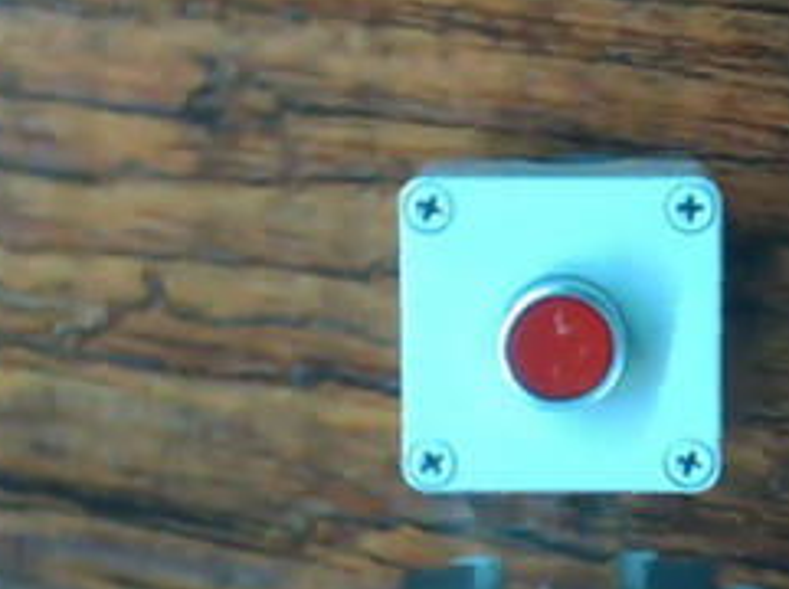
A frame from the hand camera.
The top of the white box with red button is 10 cm above the table.
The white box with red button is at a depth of 33 cm.
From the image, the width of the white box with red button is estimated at 7 cm.
